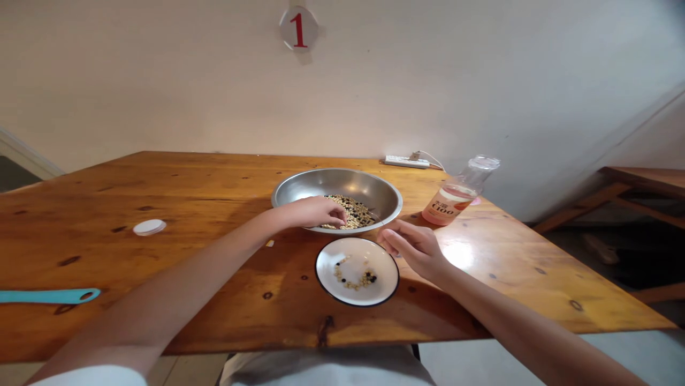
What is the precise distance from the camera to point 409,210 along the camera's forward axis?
421mm

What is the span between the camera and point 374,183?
1.211ft

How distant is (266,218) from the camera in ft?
0.686

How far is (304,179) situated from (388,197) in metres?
0.198

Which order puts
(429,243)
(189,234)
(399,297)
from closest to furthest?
(429,243)
(399,297)
(189,234)

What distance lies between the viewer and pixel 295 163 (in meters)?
0.629

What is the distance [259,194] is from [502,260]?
0.543 meters

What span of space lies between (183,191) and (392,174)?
0.619 metres

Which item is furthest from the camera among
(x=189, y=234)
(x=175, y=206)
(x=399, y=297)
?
(x=175, y=206)

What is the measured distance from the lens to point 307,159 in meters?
0.662

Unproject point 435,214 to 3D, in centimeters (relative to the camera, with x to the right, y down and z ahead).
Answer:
(21.5, 6.0, 36.0)

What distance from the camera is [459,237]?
348 millimetres

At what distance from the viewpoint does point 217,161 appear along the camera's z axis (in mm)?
599

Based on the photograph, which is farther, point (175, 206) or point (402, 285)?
point (175, 206)

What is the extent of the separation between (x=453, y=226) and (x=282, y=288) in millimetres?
373

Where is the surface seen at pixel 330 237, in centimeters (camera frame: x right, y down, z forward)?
(-1.0, 10.7, 30.5)

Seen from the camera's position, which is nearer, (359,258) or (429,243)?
(429,243)

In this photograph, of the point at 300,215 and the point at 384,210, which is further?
the point at 384,210

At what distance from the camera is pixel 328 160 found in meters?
0.665

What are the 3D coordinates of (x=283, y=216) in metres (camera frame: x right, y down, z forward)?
(-0.068, 0.040, 0.217)

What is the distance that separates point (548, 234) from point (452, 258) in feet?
5.242

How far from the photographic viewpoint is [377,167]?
0.634 meters

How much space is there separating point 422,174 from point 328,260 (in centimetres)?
53.1
